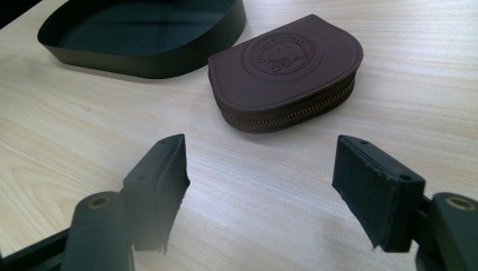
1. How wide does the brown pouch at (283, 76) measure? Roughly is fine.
11 cm
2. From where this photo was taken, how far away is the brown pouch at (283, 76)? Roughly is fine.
17 cm
